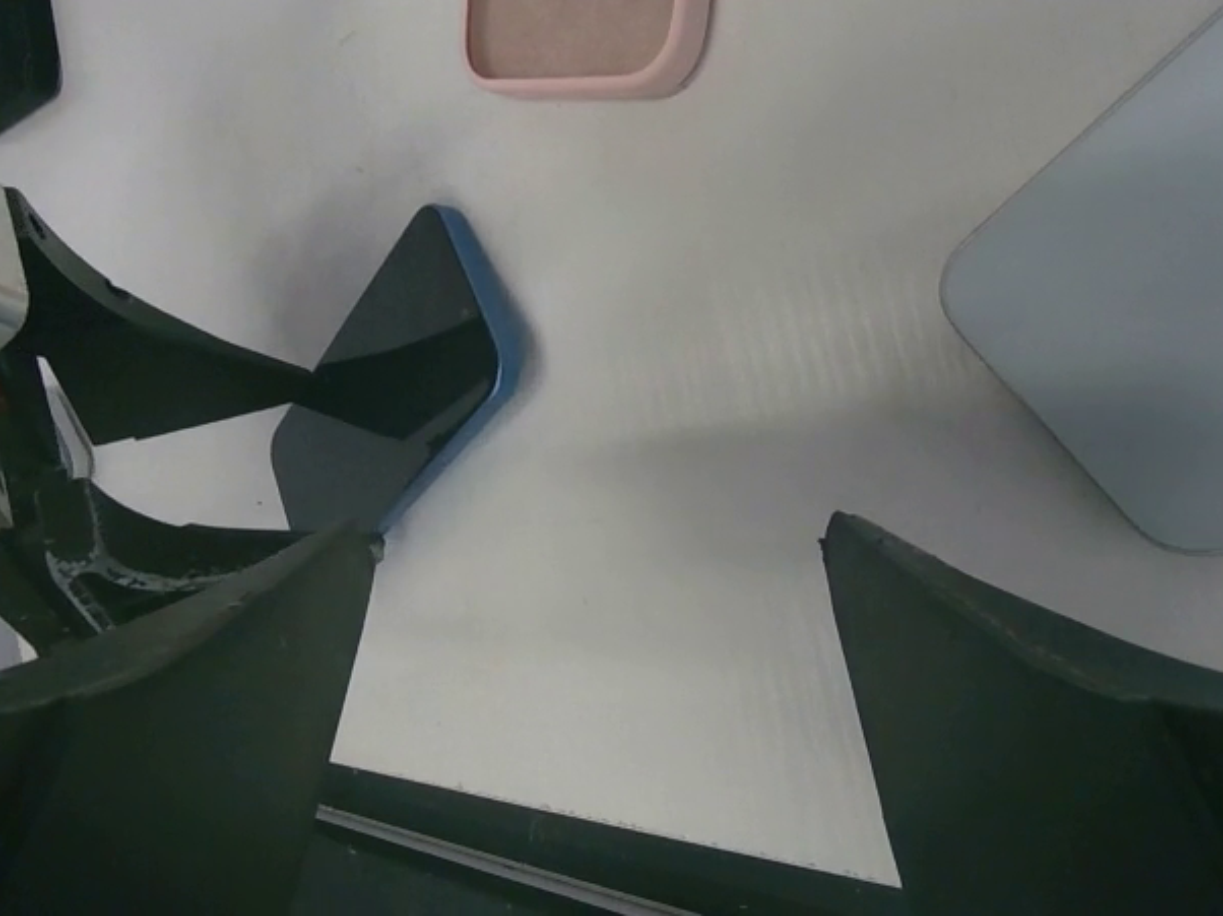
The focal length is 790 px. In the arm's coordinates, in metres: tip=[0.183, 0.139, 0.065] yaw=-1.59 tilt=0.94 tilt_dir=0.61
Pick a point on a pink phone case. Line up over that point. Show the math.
Pink phone case: at (588, 21)
Where the gripper would land: (748, 479)
Error right in the picture ≈ -0.047 m
Error up in the picture ≈ 0.114 m
Picture right, in the arm's axes = (cos(yaw), sin(yaw)) = (cos(-1.59), sin(-1.59)) = (-0.019, -1.000)
Picture up, in the arm's axes = (-sin(yaw), cos(yaw)) = (1.000, -0.019)
Move = error right × picture right + error up × picture up = -0.047 × (-0.019, -1.000) + 0.114 × (1.000, -0.019) = (0.115, 0.045) m
Goal = tip + move = (0.183, 0.139) + (0.115, 0.045) = (0.298, 0.184) m
Distance to move = √(0.115² + 0.045²) = 0.123 m
Lined up already (within 0.02 m)? 0.123 ≥ 0.02, so no
